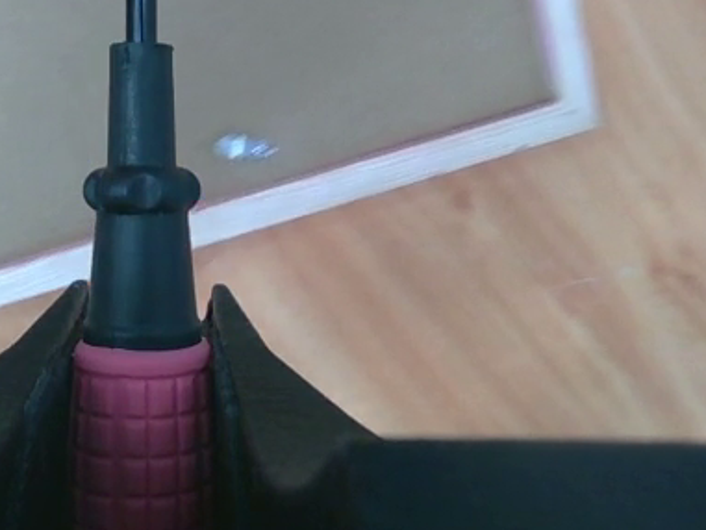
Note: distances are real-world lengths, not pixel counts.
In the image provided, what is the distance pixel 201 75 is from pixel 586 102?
6.12 inches

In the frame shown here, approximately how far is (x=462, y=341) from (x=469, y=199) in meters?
0.064

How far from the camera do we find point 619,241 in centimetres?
38.1

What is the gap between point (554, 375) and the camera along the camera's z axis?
39.0 cm

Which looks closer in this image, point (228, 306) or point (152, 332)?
point (152, 332)

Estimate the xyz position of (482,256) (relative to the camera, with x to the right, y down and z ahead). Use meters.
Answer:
(0.054, -0.004, 0.365)

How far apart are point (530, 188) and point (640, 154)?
0.166ft

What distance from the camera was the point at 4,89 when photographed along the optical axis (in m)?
0.280

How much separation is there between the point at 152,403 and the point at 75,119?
21.8cm

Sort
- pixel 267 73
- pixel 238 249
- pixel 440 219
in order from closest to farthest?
pixel 267 73, pixel 238 249, pixel 440 219

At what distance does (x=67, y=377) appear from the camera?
10.3 cm

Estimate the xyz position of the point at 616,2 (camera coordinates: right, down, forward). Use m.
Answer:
(0.107, -0.110, 0.352)

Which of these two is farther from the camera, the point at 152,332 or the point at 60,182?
the point at 60,182

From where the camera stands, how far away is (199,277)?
0.330m

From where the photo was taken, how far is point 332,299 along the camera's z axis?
35.0 cm

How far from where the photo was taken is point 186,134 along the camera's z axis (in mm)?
303

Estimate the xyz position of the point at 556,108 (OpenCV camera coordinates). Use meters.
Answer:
(0.079, -0.063, 0.338)

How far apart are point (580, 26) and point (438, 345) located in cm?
14.7

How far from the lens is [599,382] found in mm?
397

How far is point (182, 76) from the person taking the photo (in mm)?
297

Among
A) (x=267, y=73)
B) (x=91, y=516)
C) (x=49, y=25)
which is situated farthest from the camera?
(x=267, y=73)

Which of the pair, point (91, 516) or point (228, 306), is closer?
point (91, 516)

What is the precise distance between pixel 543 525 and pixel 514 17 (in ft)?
1.049
